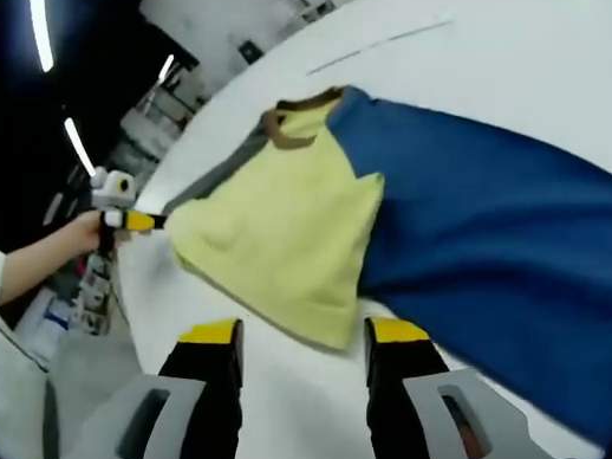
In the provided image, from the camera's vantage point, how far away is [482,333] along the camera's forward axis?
8.2cm

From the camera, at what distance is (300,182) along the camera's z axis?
0.223 metres

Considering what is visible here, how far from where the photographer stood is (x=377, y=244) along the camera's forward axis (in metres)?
0.137

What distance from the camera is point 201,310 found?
0.795 feet

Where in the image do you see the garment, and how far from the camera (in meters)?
(424,211), 0.128 meters

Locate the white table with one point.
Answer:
(519, 45)

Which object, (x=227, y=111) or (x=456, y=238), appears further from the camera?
(x=227, y=111)

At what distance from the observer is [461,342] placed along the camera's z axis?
8.8 cm

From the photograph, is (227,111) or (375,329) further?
(227,111)

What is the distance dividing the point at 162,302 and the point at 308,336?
300 millimetres

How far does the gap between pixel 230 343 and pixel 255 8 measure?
3268 millimetres

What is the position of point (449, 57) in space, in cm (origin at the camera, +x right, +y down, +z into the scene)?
(14.6, -16.9, 17.7)

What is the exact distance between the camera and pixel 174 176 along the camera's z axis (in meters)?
0.767

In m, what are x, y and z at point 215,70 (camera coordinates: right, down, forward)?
(-1.199, -2.079, 2.680)

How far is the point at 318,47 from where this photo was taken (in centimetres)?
47.4

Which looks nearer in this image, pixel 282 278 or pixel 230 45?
pixel 282 278

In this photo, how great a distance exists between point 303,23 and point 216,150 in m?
2.718

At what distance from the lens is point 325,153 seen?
21.4 cm

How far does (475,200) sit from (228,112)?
0.775 m
